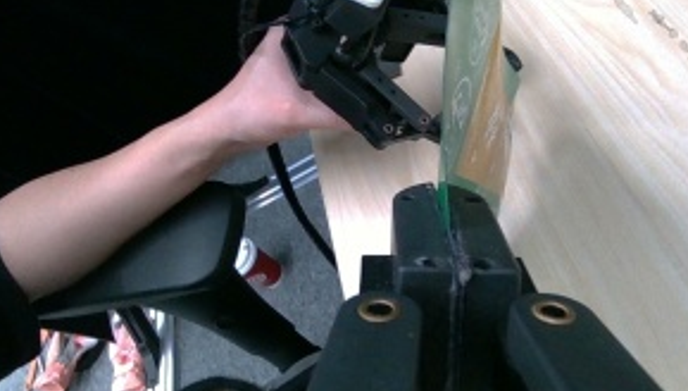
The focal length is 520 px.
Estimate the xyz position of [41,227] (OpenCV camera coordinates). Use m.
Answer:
(-0.222, 0.024, 0.398)

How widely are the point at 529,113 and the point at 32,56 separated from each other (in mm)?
1072

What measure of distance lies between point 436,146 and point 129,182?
21.8 cm

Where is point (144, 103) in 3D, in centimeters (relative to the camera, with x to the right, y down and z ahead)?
(-46.0, -21.3, 122.9)

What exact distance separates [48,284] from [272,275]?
0.789 m

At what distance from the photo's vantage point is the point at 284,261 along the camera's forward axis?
126.1cm

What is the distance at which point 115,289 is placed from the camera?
406 mm

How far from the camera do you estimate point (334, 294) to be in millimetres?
1140

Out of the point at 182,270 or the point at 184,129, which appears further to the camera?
the point at 182,270

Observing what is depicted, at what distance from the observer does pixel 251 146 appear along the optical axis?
0.351 metres

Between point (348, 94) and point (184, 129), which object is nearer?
point (348, 94)

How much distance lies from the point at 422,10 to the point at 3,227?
34.5 cm

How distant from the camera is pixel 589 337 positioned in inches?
2.48

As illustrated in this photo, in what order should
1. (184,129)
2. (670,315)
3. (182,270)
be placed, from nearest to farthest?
(670,315)
(184,129)
(182,270)

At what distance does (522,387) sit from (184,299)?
0.452m

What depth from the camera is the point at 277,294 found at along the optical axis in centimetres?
122.7

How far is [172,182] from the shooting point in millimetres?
374

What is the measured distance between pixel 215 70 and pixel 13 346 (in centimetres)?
87.1

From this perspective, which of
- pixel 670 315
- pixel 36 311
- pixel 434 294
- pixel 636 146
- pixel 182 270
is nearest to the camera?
pixel 434 294

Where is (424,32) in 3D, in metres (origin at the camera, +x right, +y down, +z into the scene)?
(0.049, -0.098, 0.307)

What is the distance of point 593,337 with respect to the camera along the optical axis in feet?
0.206

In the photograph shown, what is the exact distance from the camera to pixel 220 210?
1.288ft

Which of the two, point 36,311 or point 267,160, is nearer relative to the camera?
point 36,311
